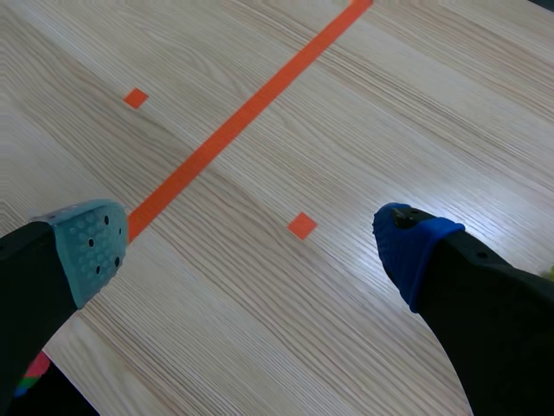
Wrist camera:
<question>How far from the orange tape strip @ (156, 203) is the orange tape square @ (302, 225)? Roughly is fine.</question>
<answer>14 centimeters</answer>
